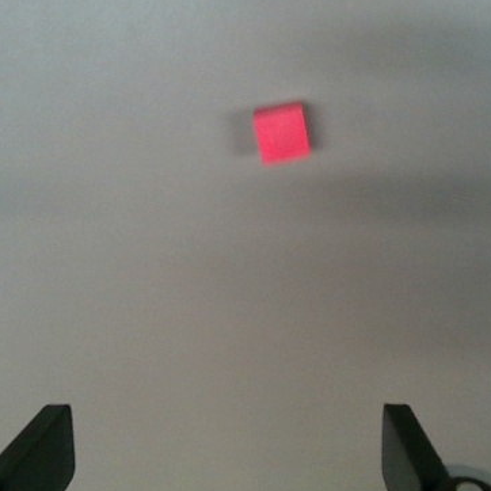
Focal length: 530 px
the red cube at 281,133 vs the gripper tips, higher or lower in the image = higher
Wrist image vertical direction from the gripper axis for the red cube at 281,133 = up
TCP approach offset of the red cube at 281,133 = 0.22 meters
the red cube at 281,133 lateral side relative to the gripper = right
